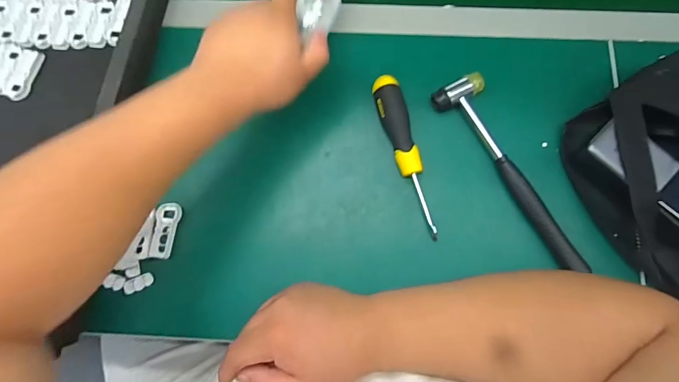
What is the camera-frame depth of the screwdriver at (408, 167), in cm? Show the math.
Edge pixels: (385, 74), (433, 240)
True size parallel to the image plane: about 18.7 cm
Apparent size = sqrt((433 - 385)^2 + (240 - 74)^2) = 173 px
Focal length: about 390 px
Distance from the camera = focal length * true size / apparent size = 390 * 18.7 / 173 = 42.2 cm
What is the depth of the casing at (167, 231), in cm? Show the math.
Edge pixels: (169, 202), (161, 260)
True size parallel to the image plane: about 6.1 cm
Apparent size = sqrt((169 - 161)^2 + (260 - 202)^2) = 59 px
Distance from the camera = focal length * true size / apparent size = 390 * 6.1 / 59 = 40.3 cm
